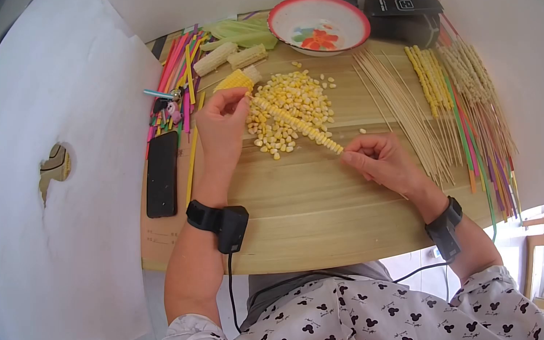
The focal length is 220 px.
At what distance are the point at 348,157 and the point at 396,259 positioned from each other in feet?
3.006

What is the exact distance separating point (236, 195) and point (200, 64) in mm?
288

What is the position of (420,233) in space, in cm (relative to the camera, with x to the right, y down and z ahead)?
(24.3, 10.4, 29.6)

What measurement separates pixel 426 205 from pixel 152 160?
18.93 inches

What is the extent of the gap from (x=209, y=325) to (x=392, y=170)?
12.68 inches

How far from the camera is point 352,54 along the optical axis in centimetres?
40.4

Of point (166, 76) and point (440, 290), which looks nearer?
point (166, 76)

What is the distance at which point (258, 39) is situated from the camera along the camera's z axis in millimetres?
431

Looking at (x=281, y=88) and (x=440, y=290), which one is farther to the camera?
(x=440, y=290)

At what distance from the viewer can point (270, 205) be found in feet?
1.142

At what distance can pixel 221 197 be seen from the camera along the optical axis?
31.1 cm

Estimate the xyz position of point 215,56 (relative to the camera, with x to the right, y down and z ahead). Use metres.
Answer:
(-0.125, -0.239, 0.420)

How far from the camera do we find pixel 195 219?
29.3cm

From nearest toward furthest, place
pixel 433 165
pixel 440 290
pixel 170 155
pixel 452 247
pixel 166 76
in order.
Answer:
pixel 452 247 < pixel 433 165 < pixel 170 155 < pixel 166 76 < pixel 440 290

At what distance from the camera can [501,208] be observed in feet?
0.829

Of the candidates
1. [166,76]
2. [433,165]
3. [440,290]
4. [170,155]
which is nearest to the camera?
[433,165]

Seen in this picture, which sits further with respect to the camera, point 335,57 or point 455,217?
point 335,57

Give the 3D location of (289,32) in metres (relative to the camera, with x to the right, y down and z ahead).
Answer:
(0.033, -0.310, 0.431)

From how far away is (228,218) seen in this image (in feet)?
0.943

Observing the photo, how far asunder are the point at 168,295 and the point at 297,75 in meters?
0.442

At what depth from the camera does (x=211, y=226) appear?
0.970ft

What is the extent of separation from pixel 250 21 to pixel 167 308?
606mm

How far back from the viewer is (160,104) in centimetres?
40.7
